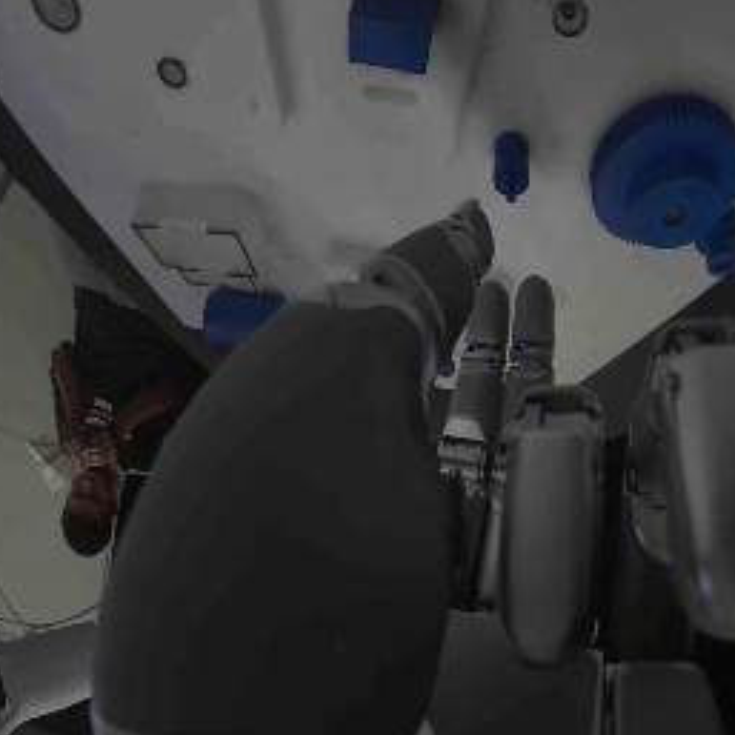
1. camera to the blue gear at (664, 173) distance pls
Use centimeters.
10.3 cm
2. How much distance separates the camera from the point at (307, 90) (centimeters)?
13.2 cm
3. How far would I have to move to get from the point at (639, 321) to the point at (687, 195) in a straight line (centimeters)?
12.9 cm
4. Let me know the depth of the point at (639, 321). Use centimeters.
21.3 cm
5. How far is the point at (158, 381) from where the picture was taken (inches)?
46.6 in
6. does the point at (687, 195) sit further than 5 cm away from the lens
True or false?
True
